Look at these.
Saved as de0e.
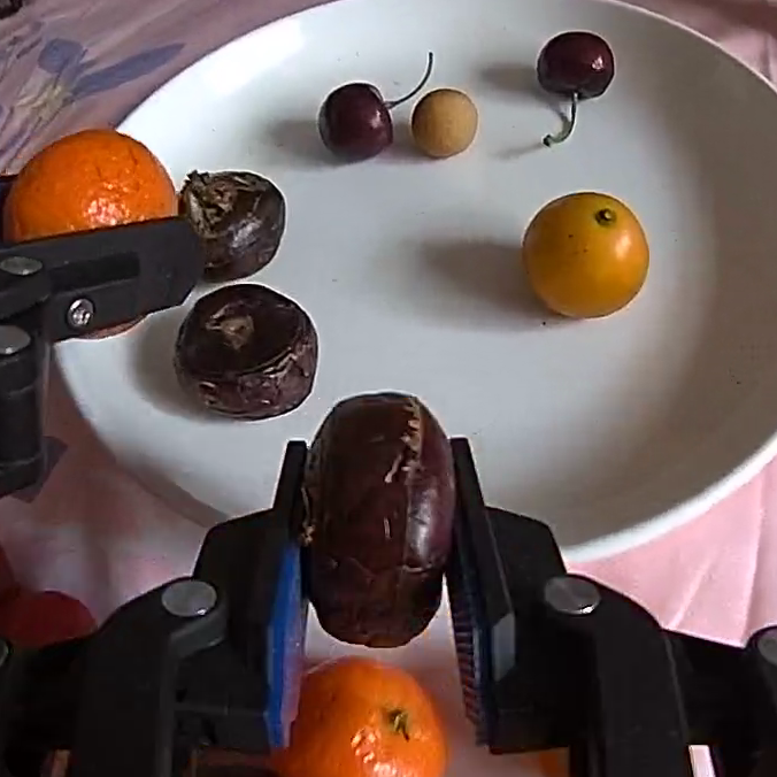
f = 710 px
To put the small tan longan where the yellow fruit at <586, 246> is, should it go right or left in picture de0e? right
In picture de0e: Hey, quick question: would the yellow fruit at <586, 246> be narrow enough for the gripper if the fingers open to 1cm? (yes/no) No
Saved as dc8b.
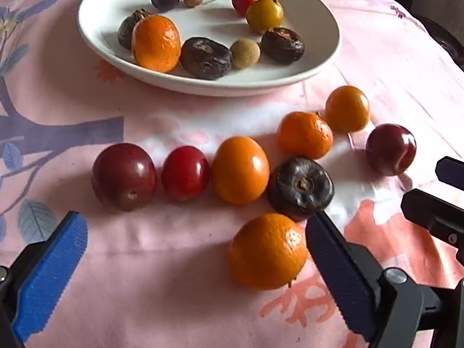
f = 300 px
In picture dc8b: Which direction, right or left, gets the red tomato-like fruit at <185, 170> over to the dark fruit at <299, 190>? right
